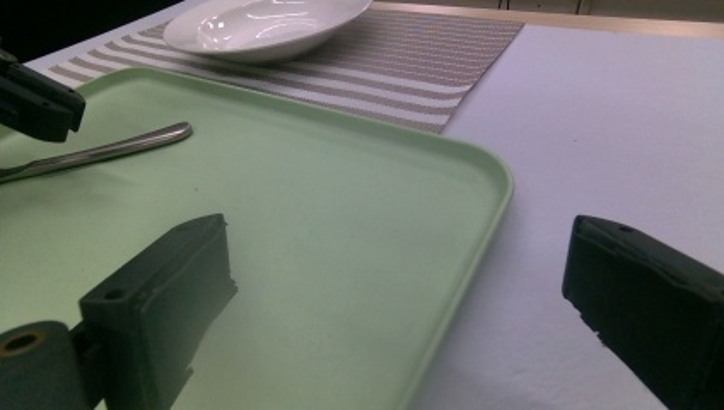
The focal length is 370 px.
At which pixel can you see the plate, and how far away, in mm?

column 265, row 26, 414 millimeters

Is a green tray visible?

yes

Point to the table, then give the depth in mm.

column 617, row 128, 225 millimeters

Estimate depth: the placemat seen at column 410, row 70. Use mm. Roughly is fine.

305

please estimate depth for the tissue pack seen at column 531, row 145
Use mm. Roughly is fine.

not in the image

